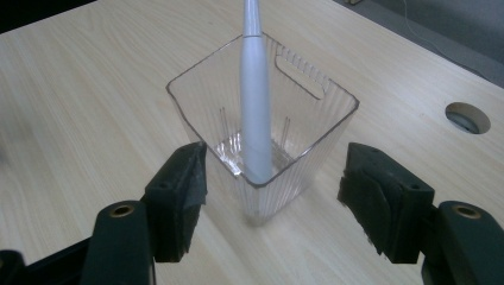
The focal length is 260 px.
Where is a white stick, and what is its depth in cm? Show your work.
Location: (254, 80)
Edge pixels: (240, 92), (267, 91)
Size in pixels = √((267 - 240)² + (92 - 91)²) = 27 px
Actual size ≈ 2.1 cm
Depth = focal length · actual size / size in pixels = 260 · 2.1 / 27 = 20.2 cm
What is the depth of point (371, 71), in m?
0.355
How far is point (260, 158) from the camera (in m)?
0.209
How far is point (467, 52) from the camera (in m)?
1.408
